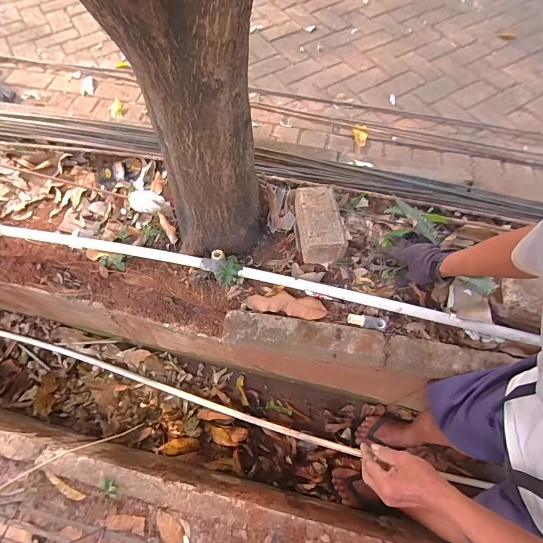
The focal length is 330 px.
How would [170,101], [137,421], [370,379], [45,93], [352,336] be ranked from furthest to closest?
[45,93] → [137,421] → [370,379] → [352,336] → [170,101]

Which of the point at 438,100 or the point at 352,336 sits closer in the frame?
the point at 352,336

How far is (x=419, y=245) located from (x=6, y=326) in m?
1.52

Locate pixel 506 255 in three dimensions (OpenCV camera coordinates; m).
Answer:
(0.397, -0.027, 0.552)

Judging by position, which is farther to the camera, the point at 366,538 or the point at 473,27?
the point at 473,27

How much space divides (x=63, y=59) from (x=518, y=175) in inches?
72.56

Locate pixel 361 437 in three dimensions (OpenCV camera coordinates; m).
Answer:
(0.315, 0.583, 1.144)

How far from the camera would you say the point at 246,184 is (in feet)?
2.45

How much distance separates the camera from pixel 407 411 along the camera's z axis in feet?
3.92

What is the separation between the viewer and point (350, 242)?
89.5 cm

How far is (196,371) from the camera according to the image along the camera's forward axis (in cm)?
128.1

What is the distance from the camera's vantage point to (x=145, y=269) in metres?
0.88

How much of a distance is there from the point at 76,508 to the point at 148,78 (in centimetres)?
96.6

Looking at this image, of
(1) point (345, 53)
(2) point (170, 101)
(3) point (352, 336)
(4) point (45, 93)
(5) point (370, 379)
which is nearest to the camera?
(2) point (170, 101)

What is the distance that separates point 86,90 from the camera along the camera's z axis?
1.33 m

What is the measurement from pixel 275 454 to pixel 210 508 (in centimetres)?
39.1

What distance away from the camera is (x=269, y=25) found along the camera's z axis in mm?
1604

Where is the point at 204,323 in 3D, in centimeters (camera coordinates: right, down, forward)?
(-19.3, 14.9, 94.3)

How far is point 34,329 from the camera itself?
1293mm

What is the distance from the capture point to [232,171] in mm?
679

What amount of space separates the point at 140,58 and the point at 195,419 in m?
1.13

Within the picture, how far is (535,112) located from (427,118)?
1.422 ft

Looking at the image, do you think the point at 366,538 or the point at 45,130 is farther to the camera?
the point at 45,130
